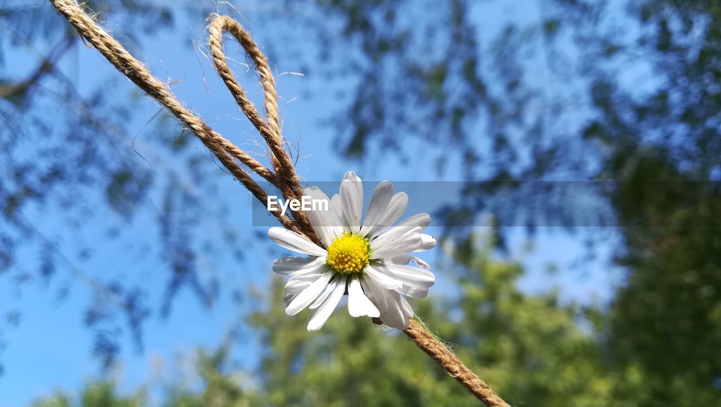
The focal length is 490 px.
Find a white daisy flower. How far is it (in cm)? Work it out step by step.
Location: (357, 256)
Edges: (274, 271), (434, 239)
Apparent span = √((434 − 274)² + (271 − 239)²) = 163 px
Actual span ≈ 4.0 cm
Distance from the camera = focal length × actual span ÷ apparent span = 490 × 4.0 ÷ 163 = 12.0 cm
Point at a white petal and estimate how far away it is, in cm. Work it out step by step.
Location: (352, 200)
Edges: (350, 170), (355, 232)
Apparent span = √((355 − 350)² + (232 − 170)²) = 62 px
Actual span ≈ 1.6 cm
Distance from the camera = focal length × actual span ÷ apparent span = 490 × 1.6 ÷ 62 = 12.6 cm
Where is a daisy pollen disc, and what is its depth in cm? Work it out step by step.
Location: (348, 254)
Edges: (328, 264), (368, 242)
Apparent span = √((368 − 328)² + (264 − 242)²) = 46 px
Actual span ≈ 1.1 cm
Distance from the camera = focal length × actual span ÷ apparent span = 490 × 1.1 ÷ 46 = 11.7 cm
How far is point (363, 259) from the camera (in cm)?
12.1
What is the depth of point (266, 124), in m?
0.128
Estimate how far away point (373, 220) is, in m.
0.126
